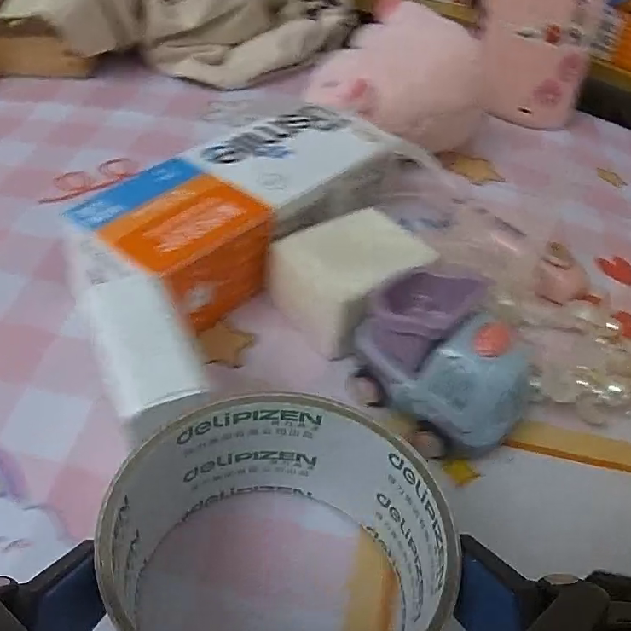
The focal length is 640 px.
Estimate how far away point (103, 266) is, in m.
0.216
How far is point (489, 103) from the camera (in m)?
0.390
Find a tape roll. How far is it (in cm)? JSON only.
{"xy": [303, 446], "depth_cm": 16.6}
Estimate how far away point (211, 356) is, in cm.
23.3
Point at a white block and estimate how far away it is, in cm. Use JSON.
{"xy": [327, 269], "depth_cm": 23.0}
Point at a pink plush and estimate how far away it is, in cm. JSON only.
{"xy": [408, 72], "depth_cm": 29.2}
